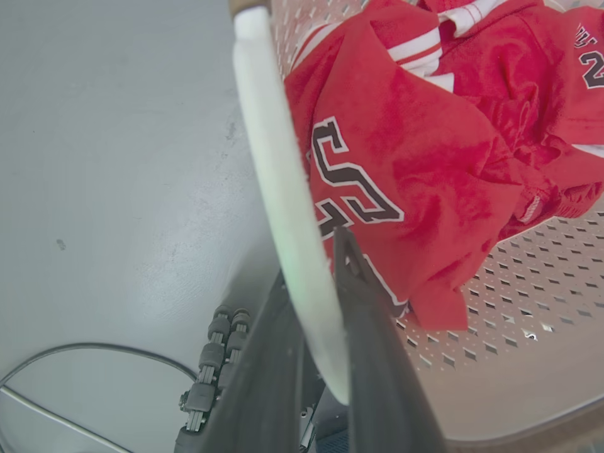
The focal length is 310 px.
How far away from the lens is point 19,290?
0.401 metres

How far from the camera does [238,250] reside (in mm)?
386

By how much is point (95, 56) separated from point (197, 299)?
295mm

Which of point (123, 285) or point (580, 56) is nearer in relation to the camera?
point (580, 56)

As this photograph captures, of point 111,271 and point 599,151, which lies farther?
point 111,271

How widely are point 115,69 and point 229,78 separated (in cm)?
12.2

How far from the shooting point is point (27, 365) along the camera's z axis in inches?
16.85

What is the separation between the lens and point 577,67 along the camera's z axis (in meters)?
0.211

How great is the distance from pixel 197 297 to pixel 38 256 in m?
0.193

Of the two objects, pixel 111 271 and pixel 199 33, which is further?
pixel 111 271

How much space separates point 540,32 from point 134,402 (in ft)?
2.031

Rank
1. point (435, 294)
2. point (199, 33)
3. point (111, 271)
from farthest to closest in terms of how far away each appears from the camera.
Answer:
point (111, 271) → point (199, 33) → point (435, 294)

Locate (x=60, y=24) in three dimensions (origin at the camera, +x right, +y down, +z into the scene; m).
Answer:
(-0.258, -0.216, 0.333)

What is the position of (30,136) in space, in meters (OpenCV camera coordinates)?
(-0.304, -0.101, 0.360)

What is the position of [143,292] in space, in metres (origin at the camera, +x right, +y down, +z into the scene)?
(-0.194, 0.080, 0.400)

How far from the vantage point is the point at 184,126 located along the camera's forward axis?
348 mm

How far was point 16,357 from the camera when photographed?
425mm

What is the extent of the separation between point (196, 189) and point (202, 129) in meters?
0.067

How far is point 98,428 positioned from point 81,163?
1.213 feet

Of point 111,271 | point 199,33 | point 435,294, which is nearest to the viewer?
point 435,294

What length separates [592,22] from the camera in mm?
211

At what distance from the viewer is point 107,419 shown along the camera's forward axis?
0.451 m

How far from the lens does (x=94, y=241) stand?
38.3 cm
